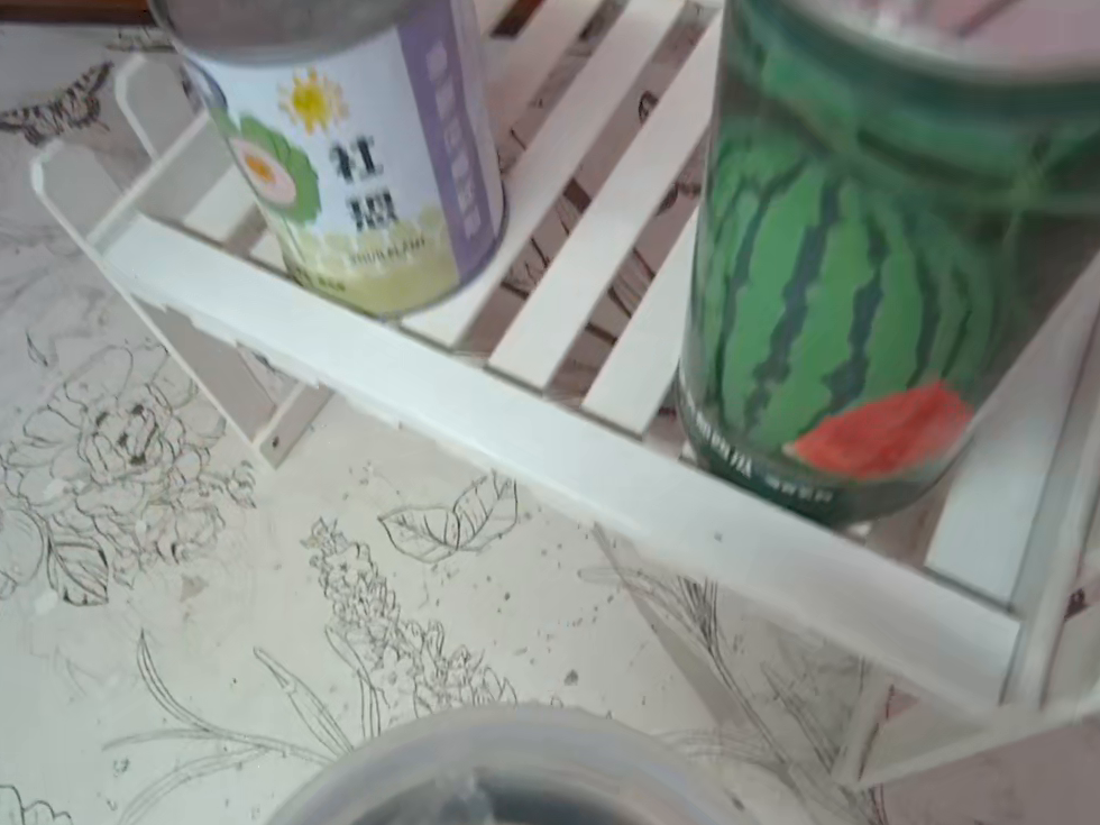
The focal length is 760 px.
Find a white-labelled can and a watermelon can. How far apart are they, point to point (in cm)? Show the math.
White-labelled can: at (353, 167), depth: about 18.7 cm
Watermelon can: at (832, 321), depth: about 12.9 cm
Offset across the image: about 10.6 cm
Depth offset = 18.7 - 12.9 = 5.8 cm
Distance = sqrt(offset across the image^2 + depth offset^2) = sqrt(10.6^2 + 5.8^2) = 12.1 cm
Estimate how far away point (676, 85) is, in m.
0.26
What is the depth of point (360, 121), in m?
0.18
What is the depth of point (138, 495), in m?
0.38
